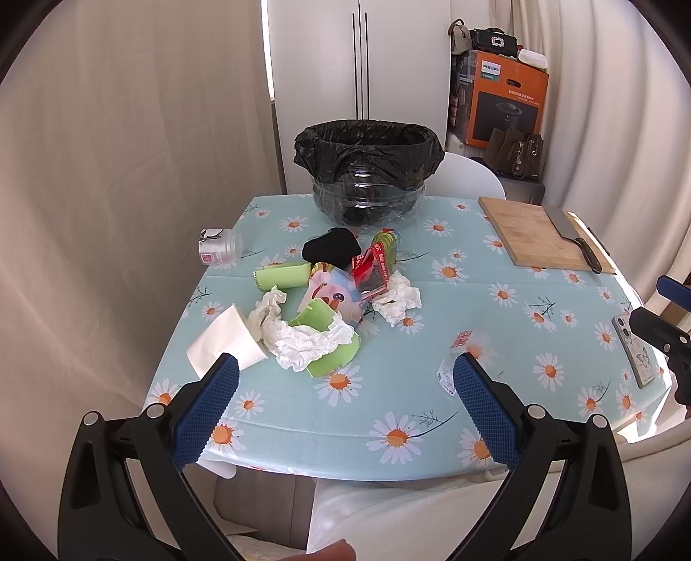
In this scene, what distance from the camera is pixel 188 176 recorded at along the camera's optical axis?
2.071ft

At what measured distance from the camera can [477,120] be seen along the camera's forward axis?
3.318ft

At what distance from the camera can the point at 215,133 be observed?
2.389ft

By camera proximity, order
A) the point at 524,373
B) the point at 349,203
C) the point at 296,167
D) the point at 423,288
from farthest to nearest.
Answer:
1. the point at 296,167
2. the point at 349,203
3. the point at 423,288
4. the point at 524,373

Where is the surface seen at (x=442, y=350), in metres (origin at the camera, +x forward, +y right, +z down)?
(0.327, 0.128, 0.092)

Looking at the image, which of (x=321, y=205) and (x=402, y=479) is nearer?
(x=402, y=479)

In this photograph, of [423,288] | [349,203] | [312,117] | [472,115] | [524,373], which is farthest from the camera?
[312,117]

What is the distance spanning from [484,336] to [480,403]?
29.7cm

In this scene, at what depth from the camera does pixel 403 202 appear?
0.449m

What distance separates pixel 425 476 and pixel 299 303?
0.293 meters

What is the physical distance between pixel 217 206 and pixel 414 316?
2.537ft

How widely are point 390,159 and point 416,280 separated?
19.8 cm

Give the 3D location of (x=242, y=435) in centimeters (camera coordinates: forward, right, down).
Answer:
(25.4, -11.7, 17.8)

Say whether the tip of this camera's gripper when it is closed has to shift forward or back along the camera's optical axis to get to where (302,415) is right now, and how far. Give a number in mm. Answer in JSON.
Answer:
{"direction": "forward", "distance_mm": 144}

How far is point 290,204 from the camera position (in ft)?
2.010

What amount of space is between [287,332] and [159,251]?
0.473 metres

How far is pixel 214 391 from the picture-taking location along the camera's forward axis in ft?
0.277

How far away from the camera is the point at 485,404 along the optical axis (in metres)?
0.078

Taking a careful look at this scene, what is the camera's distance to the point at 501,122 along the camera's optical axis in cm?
98.7

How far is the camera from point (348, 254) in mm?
421

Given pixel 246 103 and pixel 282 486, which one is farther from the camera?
pixel 246 103

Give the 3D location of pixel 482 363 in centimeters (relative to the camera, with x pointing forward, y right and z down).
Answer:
(30.7, 18.2, 11.0)

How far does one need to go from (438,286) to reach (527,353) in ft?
0.591

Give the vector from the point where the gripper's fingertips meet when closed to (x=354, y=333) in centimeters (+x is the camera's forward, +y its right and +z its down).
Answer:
(16.7, 1.1, 2.5)

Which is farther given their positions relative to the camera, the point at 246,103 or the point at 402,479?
the point at 246,103

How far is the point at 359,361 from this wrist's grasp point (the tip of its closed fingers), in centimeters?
20.5

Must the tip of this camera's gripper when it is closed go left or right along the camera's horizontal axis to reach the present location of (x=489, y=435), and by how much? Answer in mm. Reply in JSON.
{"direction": "right", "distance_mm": 50}
